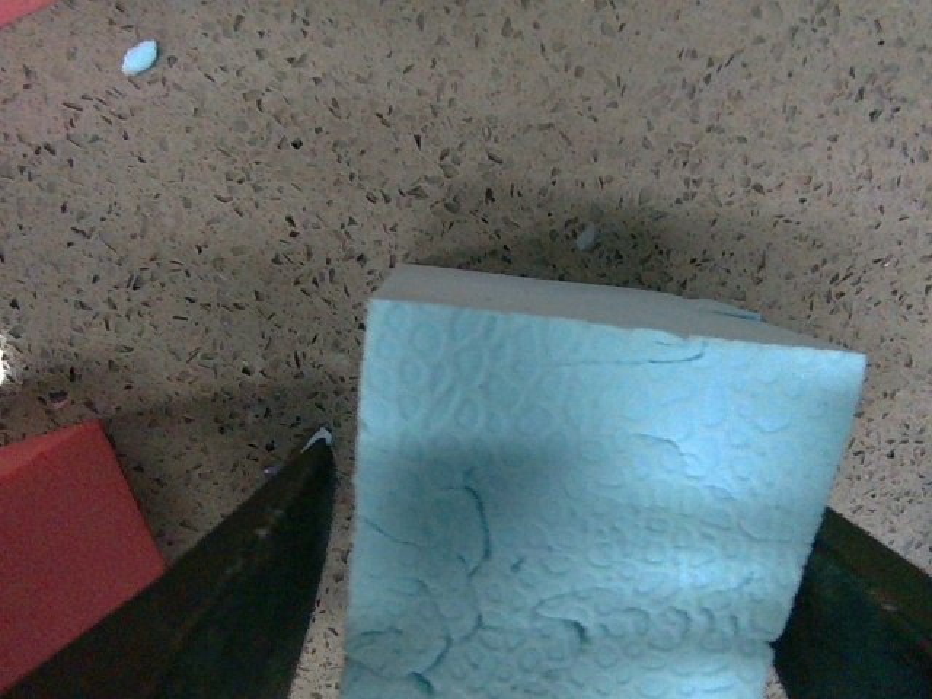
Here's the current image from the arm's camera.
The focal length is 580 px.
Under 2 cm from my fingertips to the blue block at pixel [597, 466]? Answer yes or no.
No.
